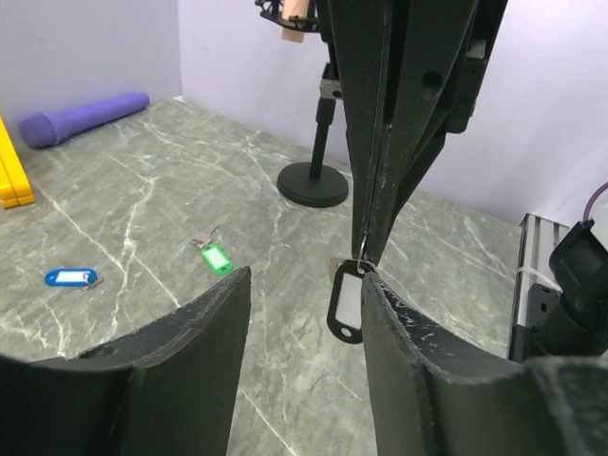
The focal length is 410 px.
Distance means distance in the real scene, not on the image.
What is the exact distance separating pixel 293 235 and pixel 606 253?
0.340 meters

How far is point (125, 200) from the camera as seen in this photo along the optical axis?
55.0 cm

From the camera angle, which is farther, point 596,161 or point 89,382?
point 596,161

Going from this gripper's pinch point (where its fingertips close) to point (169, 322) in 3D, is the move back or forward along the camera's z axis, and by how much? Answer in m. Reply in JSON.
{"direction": "back", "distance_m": 0.054}

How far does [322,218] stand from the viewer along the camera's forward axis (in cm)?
57.6

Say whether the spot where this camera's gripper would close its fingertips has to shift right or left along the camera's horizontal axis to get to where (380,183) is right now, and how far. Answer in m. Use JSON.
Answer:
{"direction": "right", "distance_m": 0.031}

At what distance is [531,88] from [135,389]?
0.657 meters

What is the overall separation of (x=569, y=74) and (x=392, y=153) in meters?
0.531

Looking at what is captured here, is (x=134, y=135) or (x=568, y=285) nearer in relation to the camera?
(x=568, y=285)

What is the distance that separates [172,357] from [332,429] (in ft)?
1.010

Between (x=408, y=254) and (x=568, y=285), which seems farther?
(x=408, y=254)

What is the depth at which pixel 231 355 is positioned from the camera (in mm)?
117

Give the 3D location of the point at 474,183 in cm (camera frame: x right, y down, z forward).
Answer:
(28.6, -7.4, 67.4)

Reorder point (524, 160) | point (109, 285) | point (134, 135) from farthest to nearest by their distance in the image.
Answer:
point (134, 135)
point (524, 160)
point (109, 285)

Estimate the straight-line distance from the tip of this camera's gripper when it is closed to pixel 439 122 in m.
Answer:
0.095

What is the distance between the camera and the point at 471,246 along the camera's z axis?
0.574 meters

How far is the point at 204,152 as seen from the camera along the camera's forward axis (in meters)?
0.679

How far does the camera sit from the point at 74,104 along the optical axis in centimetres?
67.0

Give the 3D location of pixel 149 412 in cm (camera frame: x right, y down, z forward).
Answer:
(-2.4, 2.8, 6.4)

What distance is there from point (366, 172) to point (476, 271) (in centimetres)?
42.4

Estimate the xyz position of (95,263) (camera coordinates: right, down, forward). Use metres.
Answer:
(-0.227, 0.039, 0.456)

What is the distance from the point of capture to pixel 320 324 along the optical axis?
0.428 meters

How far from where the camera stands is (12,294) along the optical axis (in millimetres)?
409

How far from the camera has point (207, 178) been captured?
2.030 feet

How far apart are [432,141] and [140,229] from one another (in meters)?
0.410

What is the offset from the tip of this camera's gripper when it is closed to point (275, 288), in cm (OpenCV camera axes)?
(-3.2, 4.9, 31.1)

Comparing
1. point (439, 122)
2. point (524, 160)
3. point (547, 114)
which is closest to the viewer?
point (439, 122)
